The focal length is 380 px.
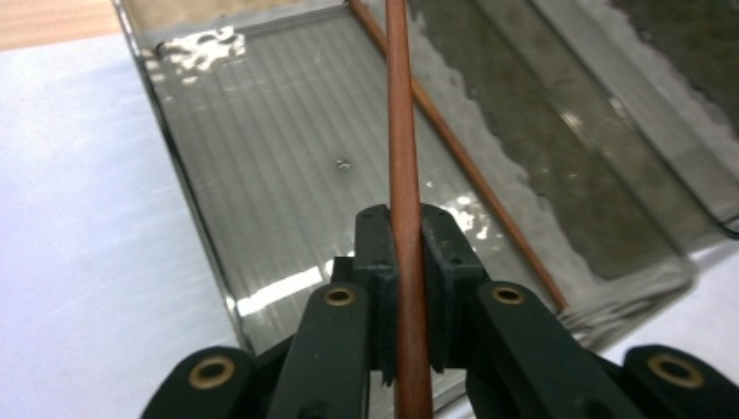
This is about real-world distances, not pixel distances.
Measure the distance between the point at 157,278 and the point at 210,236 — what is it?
31 mm

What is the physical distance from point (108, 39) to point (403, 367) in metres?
0.275

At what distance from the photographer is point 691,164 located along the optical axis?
0.263 meters

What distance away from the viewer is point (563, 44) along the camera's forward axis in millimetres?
183

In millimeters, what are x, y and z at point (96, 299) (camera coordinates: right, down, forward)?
(-126, 41, 174)

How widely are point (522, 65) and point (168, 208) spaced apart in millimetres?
189

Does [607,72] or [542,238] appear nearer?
[542,238]

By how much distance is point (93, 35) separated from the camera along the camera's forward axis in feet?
0.783

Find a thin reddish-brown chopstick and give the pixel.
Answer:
[403,175]

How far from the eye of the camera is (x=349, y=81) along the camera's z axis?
0.825 feet

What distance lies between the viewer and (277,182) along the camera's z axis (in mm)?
213

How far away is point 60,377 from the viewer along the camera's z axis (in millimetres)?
158

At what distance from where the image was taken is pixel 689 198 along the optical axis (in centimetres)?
15.2

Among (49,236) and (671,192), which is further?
(49,236)

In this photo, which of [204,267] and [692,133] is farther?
[692,133]

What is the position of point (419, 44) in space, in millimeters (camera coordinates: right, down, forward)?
(31, -104, 237)

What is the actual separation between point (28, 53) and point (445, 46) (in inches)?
9.75

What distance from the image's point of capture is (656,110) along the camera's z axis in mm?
281
